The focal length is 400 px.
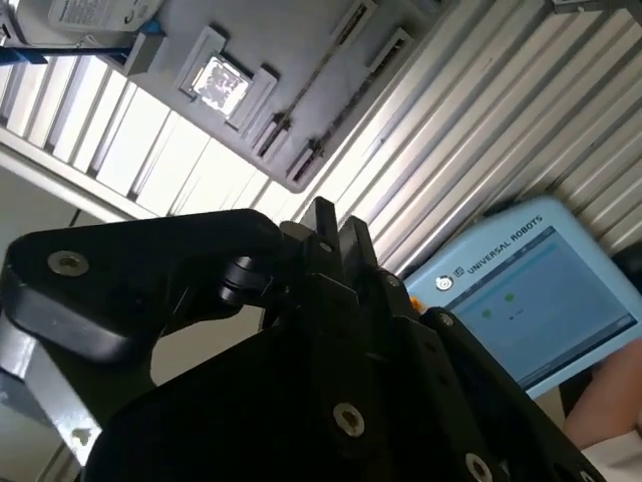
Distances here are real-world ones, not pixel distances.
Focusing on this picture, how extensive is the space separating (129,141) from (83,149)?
0.044 meters

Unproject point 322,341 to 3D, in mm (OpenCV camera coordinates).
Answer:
(0, 19, 76)

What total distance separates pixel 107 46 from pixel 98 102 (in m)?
0.089

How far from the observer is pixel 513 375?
17.41 inches

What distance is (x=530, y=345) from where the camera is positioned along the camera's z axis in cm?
42.2

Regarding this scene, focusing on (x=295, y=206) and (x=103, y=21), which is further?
(x=295, y=206)

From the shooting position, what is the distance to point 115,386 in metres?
0.065

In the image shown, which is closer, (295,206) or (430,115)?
(430,115)

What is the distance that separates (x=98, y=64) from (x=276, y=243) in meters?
0.307

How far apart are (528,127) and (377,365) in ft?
1.082

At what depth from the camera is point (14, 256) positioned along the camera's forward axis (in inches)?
2.62

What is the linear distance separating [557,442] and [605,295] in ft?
1.261

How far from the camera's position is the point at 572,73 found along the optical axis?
323 millimetres

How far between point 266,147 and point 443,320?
24.9cm

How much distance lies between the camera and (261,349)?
0.260 ft

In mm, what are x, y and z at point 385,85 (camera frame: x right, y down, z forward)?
(53, -126, 322)

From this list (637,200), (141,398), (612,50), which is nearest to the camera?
(141,398)

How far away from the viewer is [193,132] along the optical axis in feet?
1.132

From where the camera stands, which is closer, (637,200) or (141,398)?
(141,398)

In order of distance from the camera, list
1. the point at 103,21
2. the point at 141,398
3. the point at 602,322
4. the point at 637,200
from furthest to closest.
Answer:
the point at 602,322, the point at 637,200, the point at 103,21, the point at 141,398

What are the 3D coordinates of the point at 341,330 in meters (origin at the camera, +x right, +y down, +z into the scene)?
(0.004, 0.019, 0.082)

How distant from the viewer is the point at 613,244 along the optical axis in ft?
1.307

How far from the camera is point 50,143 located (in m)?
0.350
